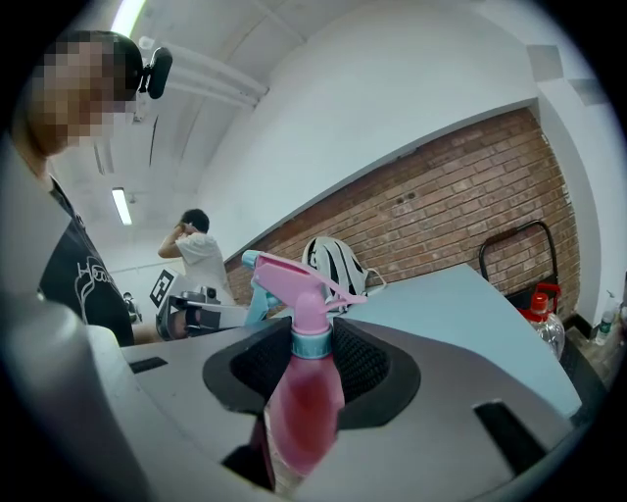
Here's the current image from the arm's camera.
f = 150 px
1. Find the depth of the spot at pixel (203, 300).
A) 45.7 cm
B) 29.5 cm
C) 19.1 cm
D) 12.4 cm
C) 19.1 cm
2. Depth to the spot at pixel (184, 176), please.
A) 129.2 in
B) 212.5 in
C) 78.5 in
C) 78.5 in
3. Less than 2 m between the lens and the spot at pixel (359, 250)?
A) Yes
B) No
A) Yes
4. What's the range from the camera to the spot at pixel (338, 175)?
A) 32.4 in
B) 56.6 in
A) 32.4 in
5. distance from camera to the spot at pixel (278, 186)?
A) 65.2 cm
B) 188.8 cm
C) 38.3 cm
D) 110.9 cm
D) 110.9 cm
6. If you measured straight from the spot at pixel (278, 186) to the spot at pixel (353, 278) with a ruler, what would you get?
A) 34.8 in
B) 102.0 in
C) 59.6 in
A) 34.8 in
